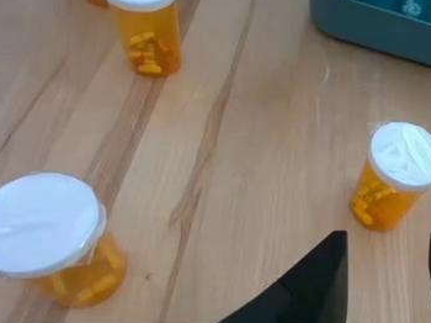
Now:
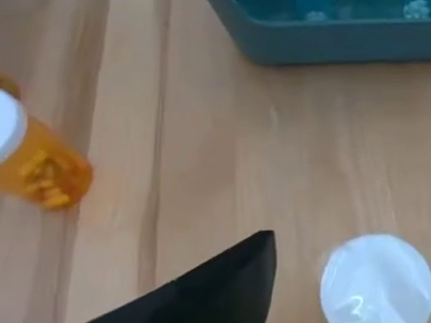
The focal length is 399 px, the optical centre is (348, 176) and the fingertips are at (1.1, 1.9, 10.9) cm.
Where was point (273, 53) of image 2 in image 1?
[341, 25]
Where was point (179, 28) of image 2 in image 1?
out of view
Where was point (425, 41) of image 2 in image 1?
out of view
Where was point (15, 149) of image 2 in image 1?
[155, 10]
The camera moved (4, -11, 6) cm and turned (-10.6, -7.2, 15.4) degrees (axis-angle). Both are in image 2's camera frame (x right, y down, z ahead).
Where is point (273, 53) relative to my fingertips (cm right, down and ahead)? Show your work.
Same point in image 1: (341, 25)
Lens distortion: small
With the camera's turn undone = (341, 25) rotated by (10.6, 7.2, -15.4) degrees = (338, -65)
Disparity in y = -65 - 53 = -118 px
Pixels from centre = -65 - 176 = -241 px
Depth = (focal length * move down - pixels from centre * move ahead) / disparity = (399 * (-11) - (-241) * 6) / (-118) = (-4389 - (-1446)) / (-118) = -2943 / (-118) = 24.9 cm
Right of the camera = (x - centre x) * depth / focal length = (273 - 348) * 24.9 / 399 = -4.7 cm
Down from the camera = (y - centre y) * depth / focal length = (53 - 176) * 24.9 / 399 = -7.7 cm
Offset = (right, down, depth) - fingertips = (-4.7, -7.7, 24.9) - (1.1, 1.9, 10.9) = (-5.8, -9.6, 14.0) cm
Would the fingertips close on that exact spot? no
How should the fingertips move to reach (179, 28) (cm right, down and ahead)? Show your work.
Same point in image 1: out of view, so can't triangulate
Estimated depth ~ 29.2 cm
Right of the camera = (x - centre x) * depth / focal length = (179 - 348) * 29.2 / 399 = -12.4 cm
Down from the camera = (y - centre y) * depth / focal length = (28 - 176) * 29.2 / 399 = -10.8 cm
Offset = (right, down, depth) - fingertips = (-12.4, -10.8, 29.2) - (1.1, 1.9, 10.9) = (-13.5, -12.7, 18.3) cm
Would the fingertips close on that exact spot? no
